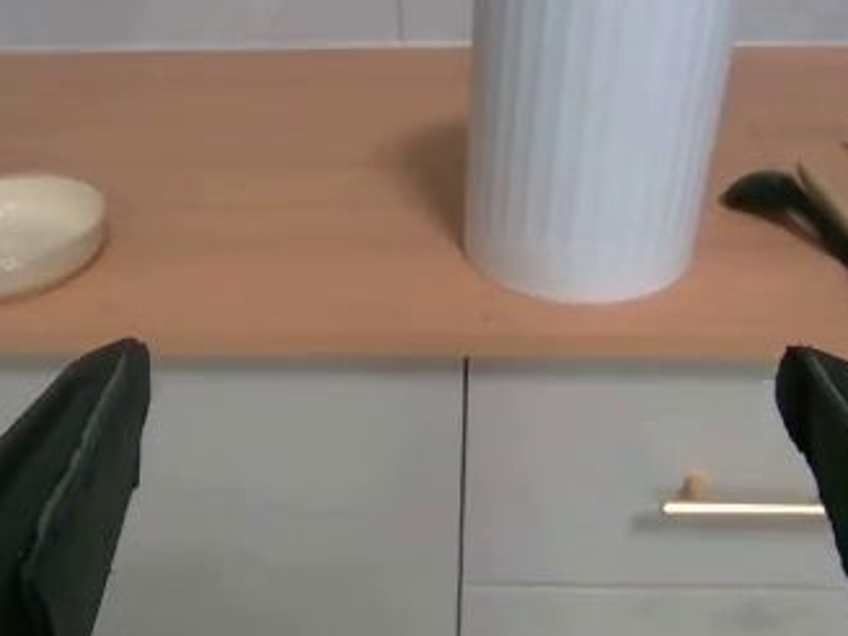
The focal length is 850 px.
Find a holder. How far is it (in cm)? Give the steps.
Position in the image: (601, 102)
Opposite edges: (471, 107), (719, 117)
Span in pixels = √((719 − 471)² + (117 − 107)²) = 248 px
Actual span ≈ 12.9 cm
Depth = focal length × actual span / span in pixels = 850 × 12.9 / 248 = 44.2 cm
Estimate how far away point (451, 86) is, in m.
0.791
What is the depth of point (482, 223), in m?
0.491
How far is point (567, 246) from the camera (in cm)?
45.8
